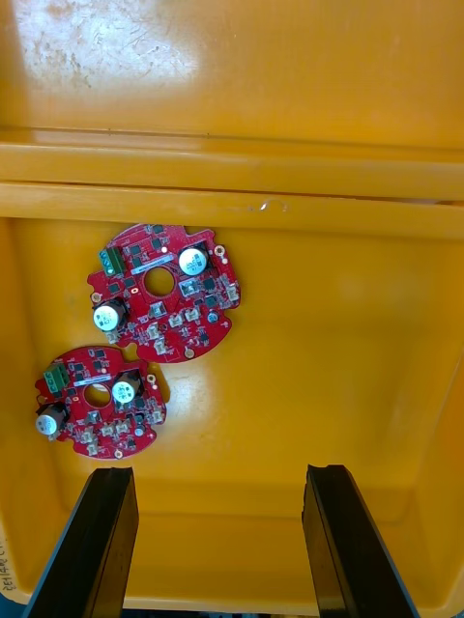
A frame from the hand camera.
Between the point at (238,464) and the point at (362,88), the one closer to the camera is the point at (362,88).
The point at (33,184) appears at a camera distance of 15.9 cm.
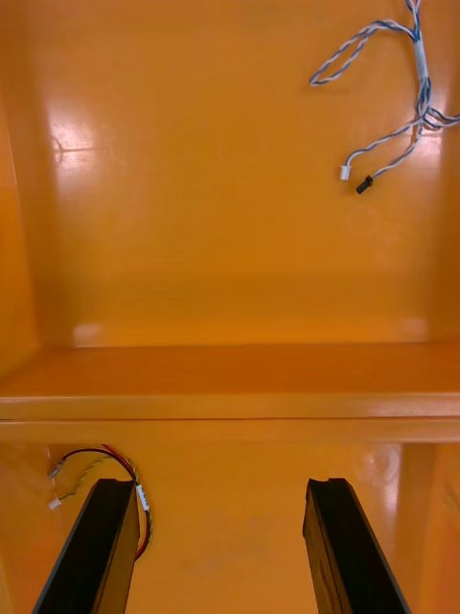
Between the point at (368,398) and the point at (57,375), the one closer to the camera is the point at (368,398).
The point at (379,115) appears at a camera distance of 22.6 cm.
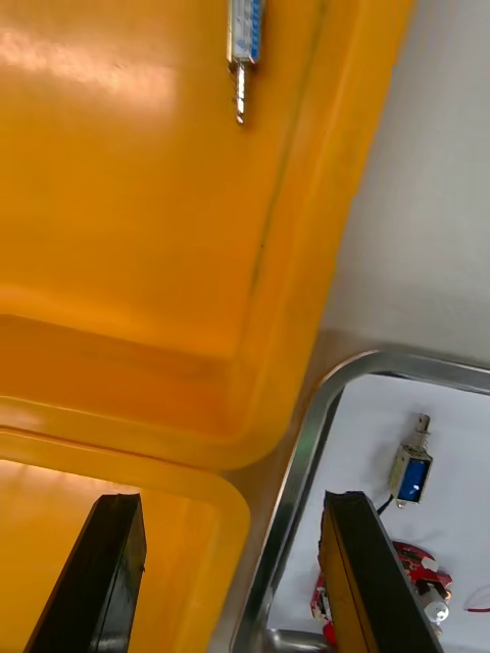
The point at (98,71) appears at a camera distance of 18.0 cm.
